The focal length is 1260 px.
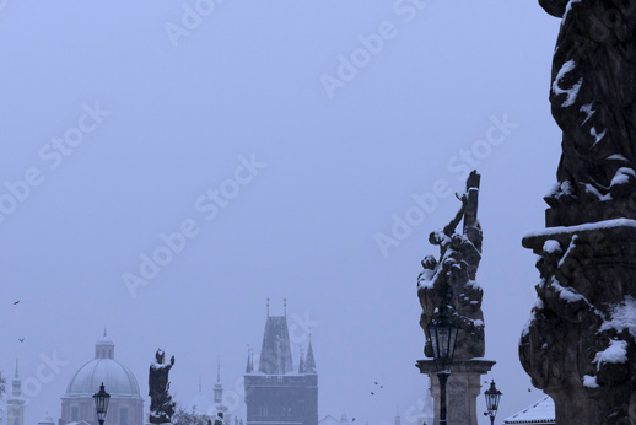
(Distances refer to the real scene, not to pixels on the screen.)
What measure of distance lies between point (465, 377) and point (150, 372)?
72.3ft

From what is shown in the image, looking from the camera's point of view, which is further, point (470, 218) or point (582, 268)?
point (470, 218)

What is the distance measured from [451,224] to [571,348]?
1693cm

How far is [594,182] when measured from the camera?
24.0 ft

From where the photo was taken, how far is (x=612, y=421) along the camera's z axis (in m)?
6.70

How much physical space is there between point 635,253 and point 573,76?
1143 mm

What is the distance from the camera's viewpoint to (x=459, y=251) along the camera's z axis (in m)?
23.5

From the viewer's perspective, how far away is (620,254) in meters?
7.01

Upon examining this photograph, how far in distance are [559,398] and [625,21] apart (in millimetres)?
2186

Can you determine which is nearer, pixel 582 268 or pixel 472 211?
pixel 582 268

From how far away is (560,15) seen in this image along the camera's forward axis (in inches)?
305

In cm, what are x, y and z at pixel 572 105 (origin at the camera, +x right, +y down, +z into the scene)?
(149, -63, 743)

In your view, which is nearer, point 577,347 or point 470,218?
point 577,347

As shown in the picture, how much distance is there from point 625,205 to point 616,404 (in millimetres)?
1141

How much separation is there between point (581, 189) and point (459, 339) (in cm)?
1648

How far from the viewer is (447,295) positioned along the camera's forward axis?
19853 mm

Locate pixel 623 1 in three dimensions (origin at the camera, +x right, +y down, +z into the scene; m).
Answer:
(1.74, -1.20, 7.24)

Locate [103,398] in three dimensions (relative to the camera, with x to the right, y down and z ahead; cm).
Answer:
(-590, 513, 3473)

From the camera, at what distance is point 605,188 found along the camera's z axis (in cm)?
726

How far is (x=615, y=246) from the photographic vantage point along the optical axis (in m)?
6.99

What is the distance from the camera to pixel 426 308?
75.7ft
